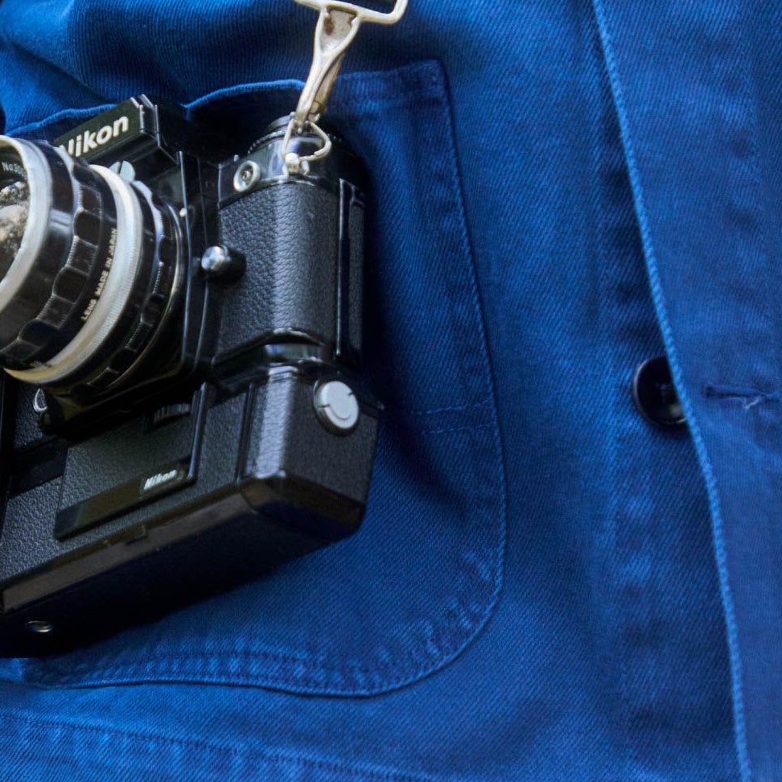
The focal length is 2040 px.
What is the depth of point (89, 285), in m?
0.561
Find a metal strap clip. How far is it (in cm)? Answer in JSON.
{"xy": [327, 63], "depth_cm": 57.2}
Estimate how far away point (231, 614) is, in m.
0.585
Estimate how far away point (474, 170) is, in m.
0.573
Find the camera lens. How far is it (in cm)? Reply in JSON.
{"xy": [42, 264], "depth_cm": 55.3}
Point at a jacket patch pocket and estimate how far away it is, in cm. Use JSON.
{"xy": [418, 450], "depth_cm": 59.1}
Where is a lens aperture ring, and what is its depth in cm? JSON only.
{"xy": [73, 269], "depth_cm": 55.8}
